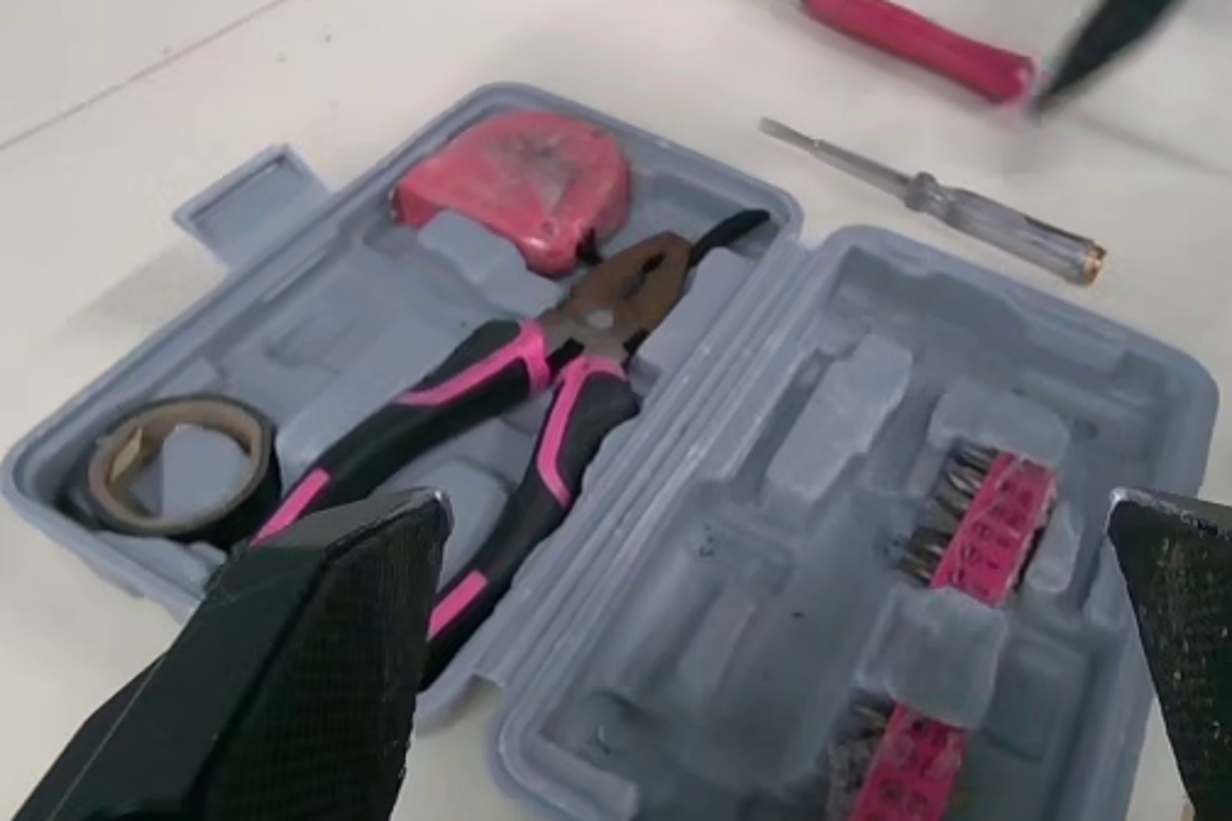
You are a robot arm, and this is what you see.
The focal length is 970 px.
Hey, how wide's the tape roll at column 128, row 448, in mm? 43 millimeters
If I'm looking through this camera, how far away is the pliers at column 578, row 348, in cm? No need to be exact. 26 centimeters
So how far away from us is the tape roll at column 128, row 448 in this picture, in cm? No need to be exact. 23 centimeters
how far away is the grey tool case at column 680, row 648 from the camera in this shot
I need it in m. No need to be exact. 0.22 meters
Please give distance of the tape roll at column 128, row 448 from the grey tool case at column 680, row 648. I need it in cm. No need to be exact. 14 centimeters
